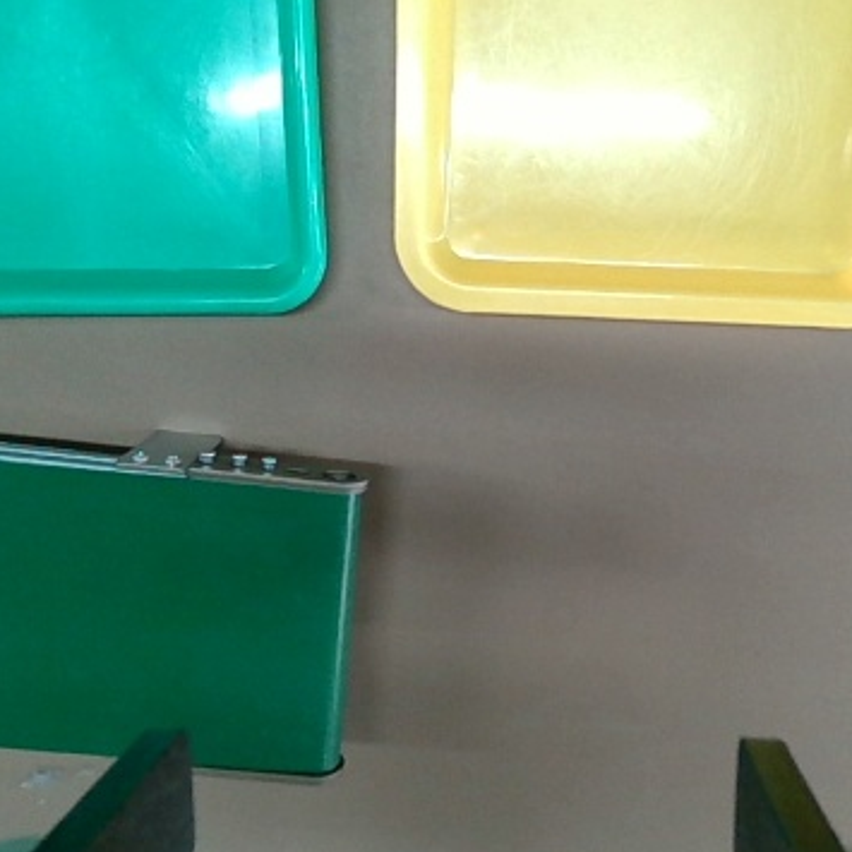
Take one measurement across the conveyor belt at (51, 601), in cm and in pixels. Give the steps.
Actual span ≈ 15.4 cm
Endpoints: (40, 749), (64, 443)
Apparent span = √((64 − 40)² + (749 − 443)²) = 307 px
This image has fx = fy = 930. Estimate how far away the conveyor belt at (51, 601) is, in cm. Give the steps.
Distance from the camera = focal length × actual span / apparent span = 930 × 15.4 / 307 = 46.7 cm
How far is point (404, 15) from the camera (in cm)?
43.6
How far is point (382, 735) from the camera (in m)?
0.54
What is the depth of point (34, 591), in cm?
43.9
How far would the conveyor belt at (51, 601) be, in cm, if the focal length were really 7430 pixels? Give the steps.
Distance from the camera = focal length × actual span / apparent span = 7430 × 15.4 / 307 = 372.7 cm
